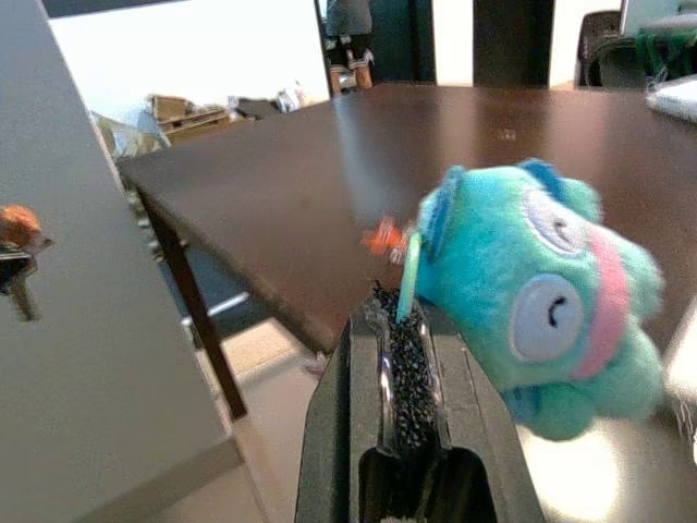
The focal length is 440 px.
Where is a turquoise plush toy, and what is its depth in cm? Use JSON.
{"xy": [545, 294], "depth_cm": 10.5}
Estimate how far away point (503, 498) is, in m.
0.060
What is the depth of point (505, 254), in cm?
10.6
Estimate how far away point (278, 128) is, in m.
0.837
